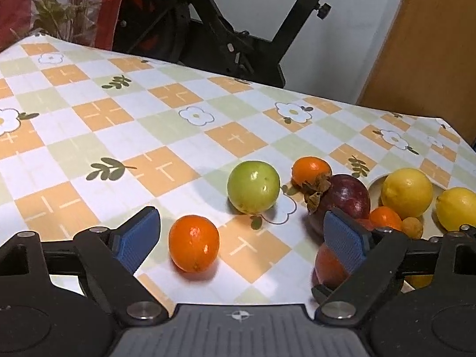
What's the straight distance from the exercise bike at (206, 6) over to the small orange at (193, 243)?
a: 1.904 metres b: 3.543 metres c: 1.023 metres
c
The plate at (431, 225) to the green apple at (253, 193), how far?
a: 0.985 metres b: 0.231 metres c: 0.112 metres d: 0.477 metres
b
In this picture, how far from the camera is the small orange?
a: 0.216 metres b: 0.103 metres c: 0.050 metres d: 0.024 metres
a
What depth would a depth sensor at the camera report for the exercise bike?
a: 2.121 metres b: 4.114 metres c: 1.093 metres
c
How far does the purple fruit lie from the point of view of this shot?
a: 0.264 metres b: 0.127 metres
a
